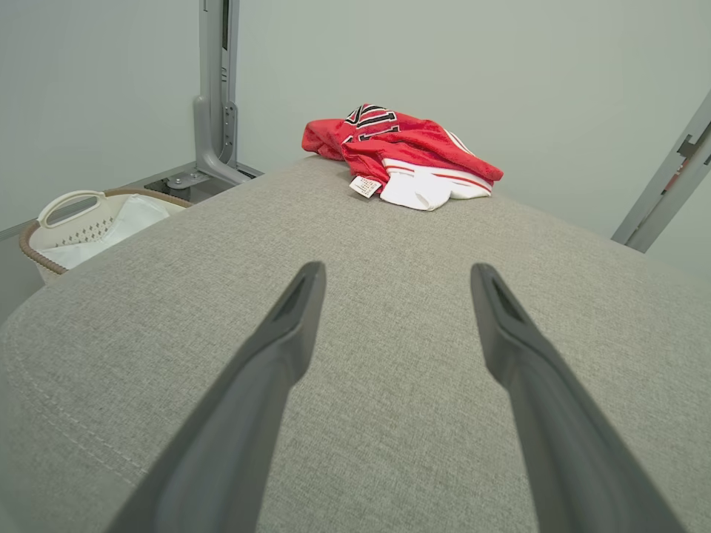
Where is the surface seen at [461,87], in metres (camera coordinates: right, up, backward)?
(0.217, 0.369, -0.710)

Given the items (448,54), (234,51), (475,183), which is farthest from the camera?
(234,51)

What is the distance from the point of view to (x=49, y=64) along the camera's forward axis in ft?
1.996

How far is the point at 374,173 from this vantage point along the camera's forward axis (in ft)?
1.324

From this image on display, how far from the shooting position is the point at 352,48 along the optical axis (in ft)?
2.513

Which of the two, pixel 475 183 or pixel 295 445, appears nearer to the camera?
pixel 295 445

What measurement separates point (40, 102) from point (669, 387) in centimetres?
93.9

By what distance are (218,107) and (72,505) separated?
958 millimetres

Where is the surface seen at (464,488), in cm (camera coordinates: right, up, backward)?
(5.8, -11.8, -18.7)

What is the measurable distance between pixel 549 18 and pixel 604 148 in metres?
0.262

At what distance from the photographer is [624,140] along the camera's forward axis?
62.6 centimetres

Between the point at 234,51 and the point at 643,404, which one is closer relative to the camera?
the point at 643,404

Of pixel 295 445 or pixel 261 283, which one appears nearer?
pixel 295 445

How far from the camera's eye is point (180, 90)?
2.760 ft

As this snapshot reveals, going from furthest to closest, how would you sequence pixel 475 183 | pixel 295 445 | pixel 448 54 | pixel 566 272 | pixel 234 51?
pixel 234 51 → pixel 448 54 → pixel 475 183 → pixel 566 272 → pixel 295 445

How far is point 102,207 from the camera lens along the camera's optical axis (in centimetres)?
70.0

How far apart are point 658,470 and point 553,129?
0.653 metres

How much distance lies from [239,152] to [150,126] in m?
0.251

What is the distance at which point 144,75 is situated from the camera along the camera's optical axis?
75.1 cm

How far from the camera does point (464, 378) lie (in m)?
0.232

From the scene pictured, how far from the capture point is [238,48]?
2.897ft

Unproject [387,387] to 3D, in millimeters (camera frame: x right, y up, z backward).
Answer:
(20, -75, -223)

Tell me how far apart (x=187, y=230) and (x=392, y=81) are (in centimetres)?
62.8
